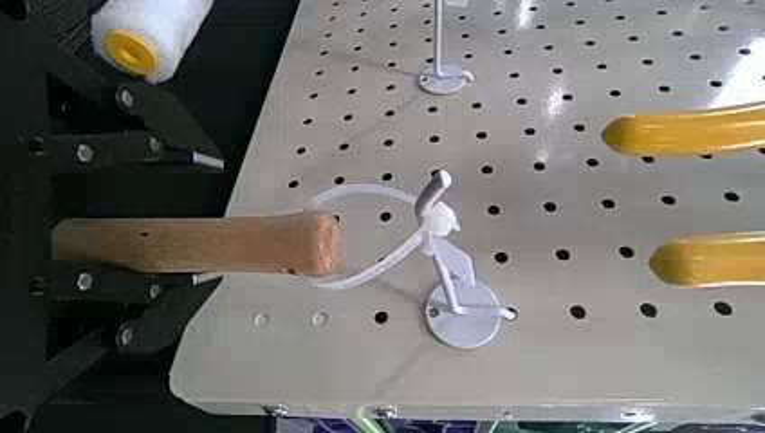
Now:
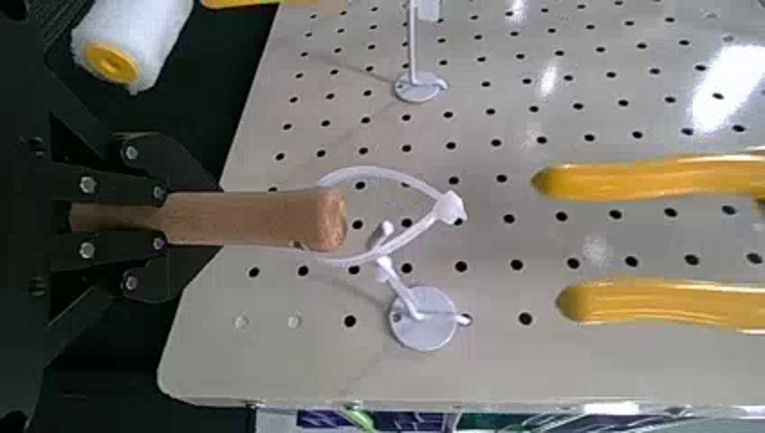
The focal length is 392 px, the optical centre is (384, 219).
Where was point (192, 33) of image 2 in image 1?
[208, 41]
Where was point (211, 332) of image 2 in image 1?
[229, 331]
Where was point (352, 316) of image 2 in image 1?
[384, 312]
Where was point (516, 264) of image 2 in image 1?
[563, 254]
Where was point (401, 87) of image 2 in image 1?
[426, 80]
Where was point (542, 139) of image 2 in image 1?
[579, 127]
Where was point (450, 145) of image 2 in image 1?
[480, 134]
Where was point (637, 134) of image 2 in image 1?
hidden
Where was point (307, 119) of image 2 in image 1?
[328, 114]
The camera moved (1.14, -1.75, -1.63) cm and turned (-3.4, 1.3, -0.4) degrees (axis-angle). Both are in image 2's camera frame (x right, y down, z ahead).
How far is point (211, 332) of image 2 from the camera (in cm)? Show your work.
In image 1: (229, 331)
Lens distortion: small
Corrected for the turn = (229, 331) rotated by (3.4, -1.3, 0.4) degrees = (220, 306)
Parallax in y = 306 - 332 = -26 px
Pixels from centre = 306 - 219 = 87 px
Depth = (focal length * move down - pixels from centre * move ahead) / parallax = (392 * (-1.75) - 87 * (-1.63)) / (-26) = (-686 - (-141.81)) / (-26) = -544.19 / (-26) = 20.9 cm
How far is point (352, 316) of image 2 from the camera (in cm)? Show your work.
In image 1: (384, 312)
Lens distortion: small
Corrected for the turn = (384, 312) rotated by (3.4, -1.3, 0.4) degrees = (375, 288)
Parallax in y = 288 - 316 = -28 px
Pixels from centre = 288 - 219 = 69 px
Depth = (focal length * move down - pixels from centre * move ahead) / parallax = (392 * (-1.75) - 69 * (-1.63)) / (-28) = (-686 - (-112.47)) / (-28) = -573.53 / (-28) = 20.5 cm
